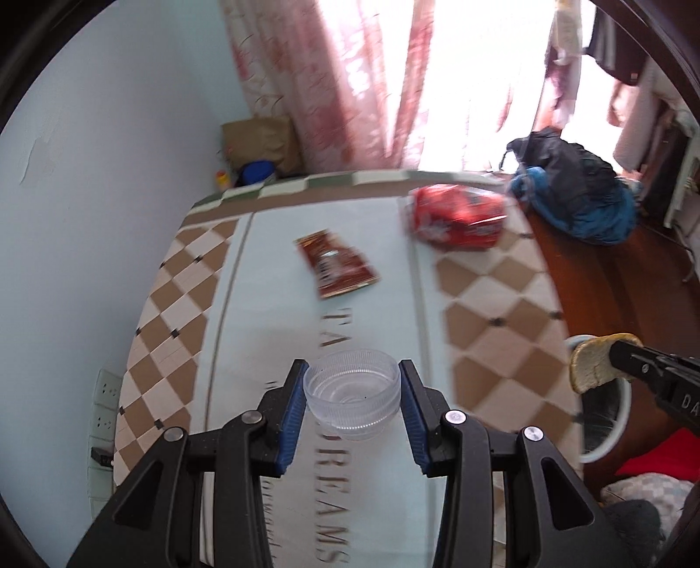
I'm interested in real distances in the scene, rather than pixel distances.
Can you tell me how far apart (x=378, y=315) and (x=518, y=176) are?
99.4 cm

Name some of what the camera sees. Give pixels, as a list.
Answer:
- clear plastic cup (353,390)

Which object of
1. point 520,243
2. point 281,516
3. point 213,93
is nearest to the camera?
point 281,516

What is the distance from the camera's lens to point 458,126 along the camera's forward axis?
761 mm

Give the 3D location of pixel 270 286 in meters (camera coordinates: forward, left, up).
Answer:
(0.310, 0.093, 0.012)

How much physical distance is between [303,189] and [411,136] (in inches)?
25.54

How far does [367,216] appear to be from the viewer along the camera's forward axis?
346mm

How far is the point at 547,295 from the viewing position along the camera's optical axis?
0.837 feet

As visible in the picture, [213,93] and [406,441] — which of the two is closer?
[406,441]

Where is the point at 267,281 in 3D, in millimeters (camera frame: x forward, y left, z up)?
(314, 99, 19)

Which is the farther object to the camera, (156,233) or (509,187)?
(509,187)

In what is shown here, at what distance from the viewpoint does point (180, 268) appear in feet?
1.156

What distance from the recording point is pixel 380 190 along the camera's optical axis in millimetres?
372

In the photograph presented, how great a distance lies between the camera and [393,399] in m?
0.101

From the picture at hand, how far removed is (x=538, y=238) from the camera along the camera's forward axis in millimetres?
811

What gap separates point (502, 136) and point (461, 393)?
3.607 feet

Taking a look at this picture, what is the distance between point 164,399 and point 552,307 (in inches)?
18.64

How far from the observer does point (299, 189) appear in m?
0.401
